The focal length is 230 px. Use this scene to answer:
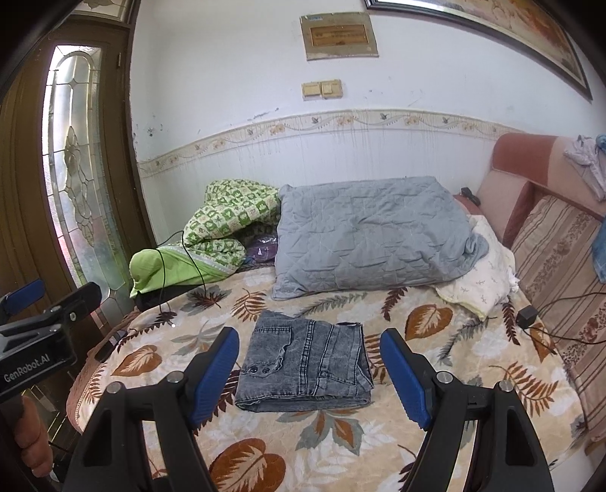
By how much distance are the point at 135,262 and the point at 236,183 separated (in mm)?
542

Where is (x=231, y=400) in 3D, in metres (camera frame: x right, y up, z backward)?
(-0.147, -0.260, -0.380)

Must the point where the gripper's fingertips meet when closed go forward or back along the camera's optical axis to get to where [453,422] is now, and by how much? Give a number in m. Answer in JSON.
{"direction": "back", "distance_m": 0.083}

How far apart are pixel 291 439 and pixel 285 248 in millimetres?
536

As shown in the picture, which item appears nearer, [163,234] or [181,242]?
[181,242]

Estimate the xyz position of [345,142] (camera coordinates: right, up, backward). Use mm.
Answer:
(167, 548, -912)

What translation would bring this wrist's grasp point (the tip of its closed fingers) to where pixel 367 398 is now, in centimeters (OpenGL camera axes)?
(10.4, -19.3, -21.9)

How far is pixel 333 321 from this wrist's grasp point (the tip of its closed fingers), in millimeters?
469

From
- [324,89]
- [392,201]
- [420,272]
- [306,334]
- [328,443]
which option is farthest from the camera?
[324,89]

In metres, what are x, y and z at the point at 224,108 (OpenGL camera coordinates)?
(-0.406, 0.775, -0.888)

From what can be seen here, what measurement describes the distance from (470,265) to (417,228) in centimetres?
19.5

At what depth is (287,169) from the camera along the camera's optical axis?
3.284ft

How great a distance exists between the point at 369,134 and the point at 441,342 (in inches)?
34.32

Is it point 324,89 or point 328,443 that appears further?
point 324,89

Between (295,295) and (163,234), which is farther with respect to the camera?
(163,234)

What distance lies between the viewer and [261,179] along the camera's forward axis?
1038 mm

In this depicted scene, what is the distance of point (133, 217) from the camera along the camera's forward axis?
1.00 meters

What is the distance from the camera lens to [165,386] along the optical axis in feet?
0.21

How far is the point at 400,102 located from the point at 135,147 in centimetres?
139.8

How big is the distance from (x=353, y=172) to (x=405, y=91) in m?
0.48

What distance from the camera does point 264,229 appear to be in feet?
3.07

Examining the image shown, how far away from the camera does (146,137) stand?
969 mm

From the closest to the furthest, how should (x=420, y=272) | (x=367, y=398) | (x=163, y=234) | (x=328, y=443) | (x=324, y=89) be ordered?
(x=328, y=443), (x=367, y=398), (x=420, y=272), (x=324, y=89), (x=163, y=234)

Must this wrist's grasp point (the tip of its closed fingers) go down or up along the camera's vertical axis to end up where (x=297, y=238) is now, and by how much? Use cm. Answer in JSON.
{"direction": "up", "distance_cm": 12.3}

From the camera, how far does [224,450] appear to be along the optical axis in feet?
0.92

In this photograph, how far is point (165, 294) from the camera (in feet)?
2.19

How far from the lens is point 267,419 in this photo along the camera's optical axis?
1.123ft
